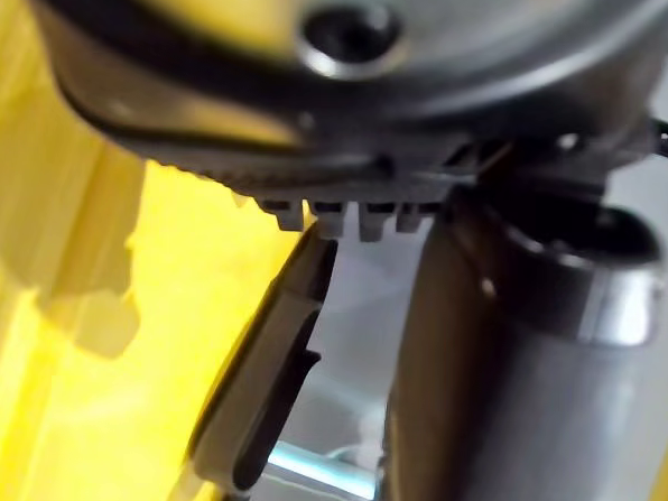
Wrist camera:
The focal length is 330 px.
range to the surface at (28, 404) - 107 mm
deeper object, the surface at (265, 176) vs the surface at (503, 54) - the surface at (265, 176)
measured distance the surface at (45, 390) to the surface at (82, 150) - 78 mm
